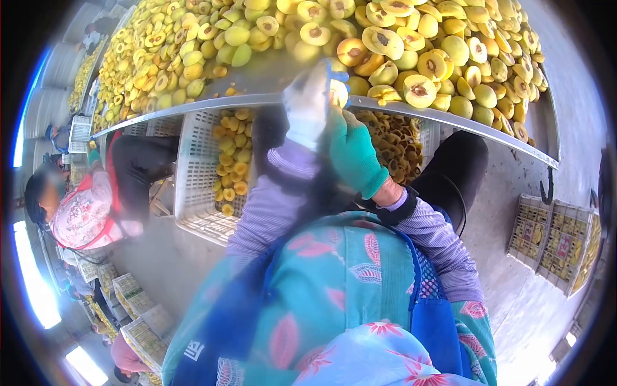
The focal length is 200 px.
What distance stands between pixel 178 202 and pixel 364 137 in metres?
0.717

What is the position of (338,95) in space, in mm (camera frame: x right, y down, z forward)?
(34, -139, 253)

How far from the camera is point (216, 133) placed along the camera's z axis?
0.732 meters

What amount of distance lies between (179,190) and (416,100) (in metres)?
0.792

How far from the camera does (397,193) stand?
0.782 feet

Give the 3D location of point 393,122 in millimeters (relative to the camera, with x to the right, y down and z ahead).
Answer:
(254, -230, 566)

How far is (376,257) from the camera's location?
0.226 metres

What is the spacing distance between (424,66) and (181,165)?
81.1 cm

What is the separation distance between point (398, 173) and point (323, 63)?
405 mm

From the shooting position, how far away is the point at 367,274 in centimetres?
20.8

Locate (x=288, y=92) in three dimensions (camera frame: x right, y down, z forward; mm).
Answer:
(-34, -132, 230)

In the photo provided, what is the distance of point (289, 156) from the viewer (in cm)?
25.9

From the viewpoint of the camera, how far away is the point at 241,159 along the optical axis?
77.6 cm

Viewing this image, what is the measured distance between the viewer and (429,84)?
24.9 cm

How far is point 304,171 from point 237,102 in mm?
265

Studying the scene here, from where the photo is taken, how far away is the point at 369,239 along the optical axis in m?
0.246

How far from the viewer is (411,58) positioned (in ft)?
0.870
